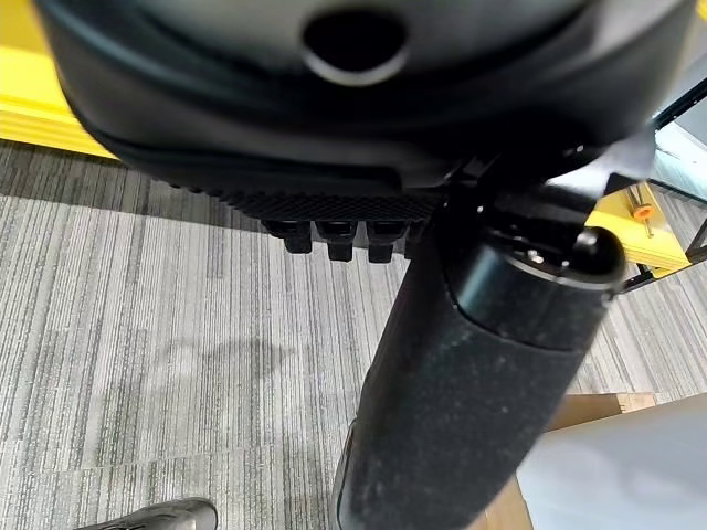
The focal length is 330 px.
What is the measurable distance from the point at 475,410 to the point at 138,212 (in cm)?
69.4

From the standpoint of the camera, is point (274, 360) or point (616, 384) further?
point (616, 384)

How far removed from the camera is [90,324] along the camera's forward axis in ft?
1.658

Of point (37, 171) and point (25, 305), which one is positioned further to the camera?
point (37, 171)

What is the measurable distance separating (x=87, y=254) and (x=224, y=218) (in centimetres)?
22.0

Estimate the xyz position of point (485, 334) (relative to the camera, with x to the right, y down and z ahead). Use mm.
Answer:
(22, 11, 65)

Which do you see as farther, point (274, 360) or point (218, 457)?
point (274, 360)

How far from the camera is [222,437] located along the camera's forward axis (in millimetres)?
513

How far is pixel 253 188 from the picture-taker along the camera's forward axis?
0.068 meters

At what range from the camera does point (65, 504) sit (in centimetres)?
41.8

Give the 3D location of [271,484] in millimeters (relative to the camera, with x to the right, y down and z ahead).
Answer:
(-149, 314, 513)

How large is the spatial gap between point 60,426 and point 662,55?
0.647m

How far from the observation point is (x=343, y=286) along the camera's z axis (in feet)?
2.285

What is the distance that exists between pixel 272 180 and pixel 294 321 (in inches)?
22.91

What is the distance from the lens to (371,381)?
0.290 ft

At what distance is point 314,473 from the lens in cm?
54.0

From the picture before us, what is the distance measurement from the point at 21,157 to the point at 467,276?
2.671 ft

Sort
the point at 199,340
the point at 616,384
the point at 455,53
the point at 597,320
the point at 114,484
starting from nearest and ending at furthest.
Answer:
the point at 455,53
the point at 597,320
the point at 114,484
the point at 199,340
the point at 616,384

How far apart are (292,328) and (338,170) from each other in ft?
1.916

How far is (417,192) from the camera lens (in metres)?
0.068

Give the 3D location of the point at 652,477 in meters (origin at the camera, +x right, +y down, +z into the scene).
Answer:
(0.271, 0.191, 0.318)

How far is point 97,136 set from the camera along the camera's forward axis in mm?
57

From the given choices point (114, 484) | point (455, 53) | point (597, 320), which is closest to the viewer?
point (455, 53)
